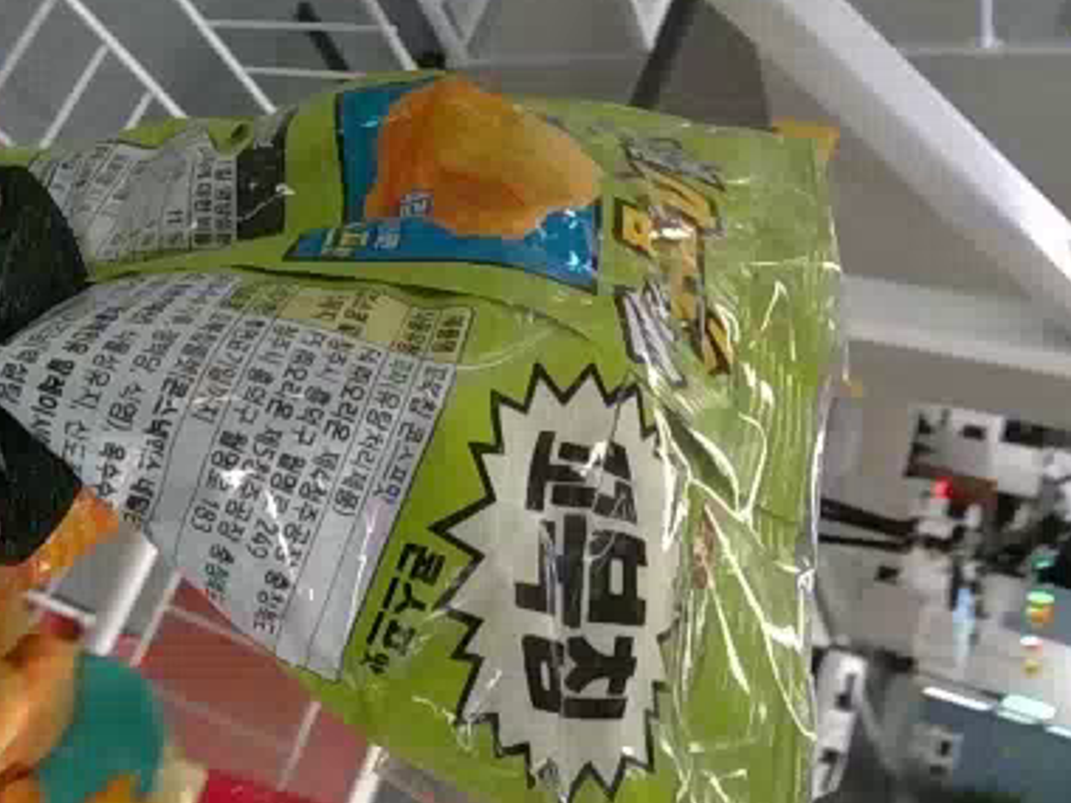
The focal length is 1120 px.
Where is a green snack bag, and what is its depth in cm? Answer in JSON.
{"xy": [452, 370], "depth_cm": 13.3}
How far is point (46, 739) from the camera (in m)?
0.294
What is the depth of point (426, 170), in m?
0.161
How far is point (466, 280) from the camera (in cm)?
14.9
